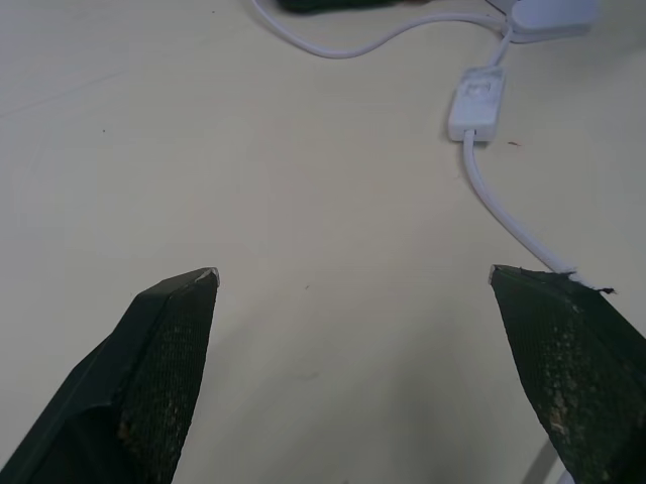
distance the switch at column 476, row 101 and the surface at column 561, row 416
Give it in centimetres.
18.8cm
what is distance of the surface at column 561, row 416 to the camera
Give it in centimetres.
7.3cm
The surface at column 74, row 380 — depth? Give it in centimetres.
6.0cm
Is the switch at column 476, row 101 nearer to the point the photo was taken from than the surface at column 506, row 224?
No
